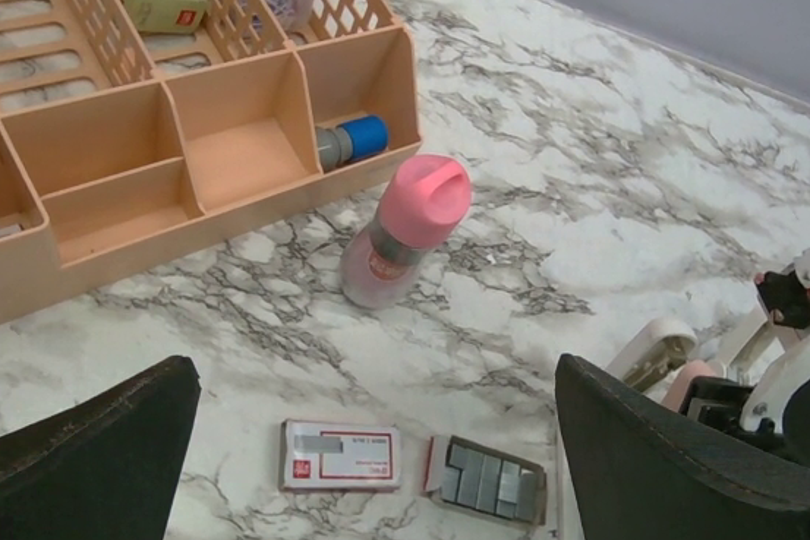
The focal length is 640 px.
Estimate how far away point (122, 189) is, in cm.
34.7
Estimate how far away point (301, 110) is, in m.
0.391
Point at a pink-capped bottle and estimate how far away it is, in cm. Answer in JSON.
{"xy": [424, 204], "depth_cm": 31.3}
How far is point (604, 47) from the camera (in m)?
0.626
